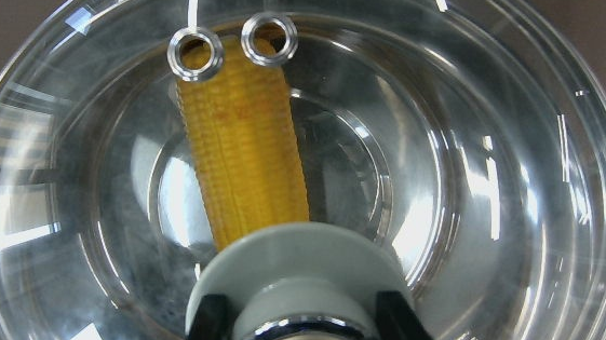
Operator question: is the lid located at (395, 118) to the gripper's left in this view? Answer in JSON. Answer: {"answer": false}
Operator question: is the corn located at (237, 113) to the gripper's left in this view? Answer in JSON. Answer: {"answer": true}
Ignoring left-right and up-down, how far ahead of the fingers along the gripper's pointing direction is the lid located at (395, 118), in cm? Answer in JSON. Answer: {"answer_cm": 11}
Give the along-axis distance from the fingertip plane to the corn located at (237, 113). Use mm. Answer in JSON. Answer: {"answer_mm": 58}
